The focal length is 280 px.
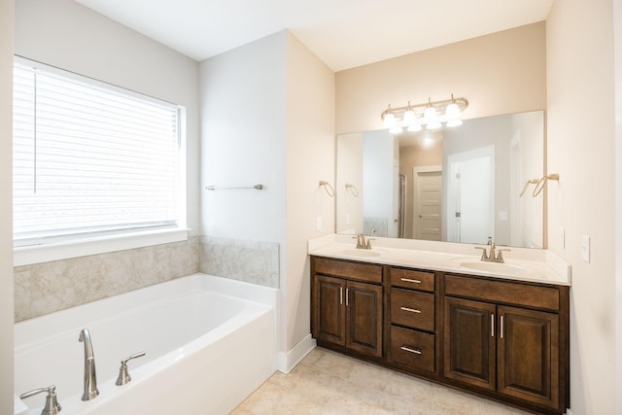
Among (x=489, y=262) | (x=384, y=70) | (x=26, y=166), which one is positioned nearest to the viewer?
(x=26, y=166)

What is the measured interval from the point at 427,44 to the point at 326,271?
2115 mm

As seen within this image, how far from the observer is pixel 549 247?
200cm

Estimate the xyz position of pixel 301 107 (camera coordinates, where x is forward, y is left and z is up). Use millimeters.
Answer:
(2389, 78, 845)

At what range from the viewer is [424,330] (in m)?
2.02

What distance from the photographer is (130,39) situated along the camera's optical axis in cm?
217

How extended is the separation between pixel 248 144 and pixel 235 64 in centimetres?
72

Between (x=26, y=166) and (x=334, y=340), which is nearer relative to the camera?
(x=26, y=166)

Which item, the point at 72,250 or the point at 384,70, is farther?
the point at 384,70

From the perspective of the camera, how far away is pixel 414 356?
2.05 m

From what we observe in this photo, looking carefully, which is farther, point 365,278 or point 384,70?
point 384,70

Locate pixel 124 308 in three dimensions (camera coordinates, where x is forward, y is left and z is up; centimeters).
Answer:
(211, 139, -75)

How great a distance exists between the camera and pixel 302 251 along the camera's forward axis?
8.00 ft

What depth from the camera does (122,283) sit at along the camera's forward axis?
2.13 metres

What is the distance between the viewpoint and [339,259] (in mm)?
2355

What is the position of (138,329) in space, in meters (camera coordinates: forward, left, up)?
(2.14, 1.30, -0.92)

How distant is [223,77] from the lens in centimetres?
252

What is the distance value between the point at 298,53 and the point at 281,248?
1.60 meters

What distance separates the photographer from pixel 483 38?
2.27 metres

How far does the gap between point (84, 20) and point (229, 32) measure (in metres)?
0.95

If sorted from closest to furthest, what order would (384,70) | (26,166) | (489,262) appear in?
(26,166)
(489,262)
(384,70)

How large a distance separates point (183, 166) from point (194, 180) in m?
0.16

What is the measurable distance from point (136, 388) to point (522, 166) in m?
2.79
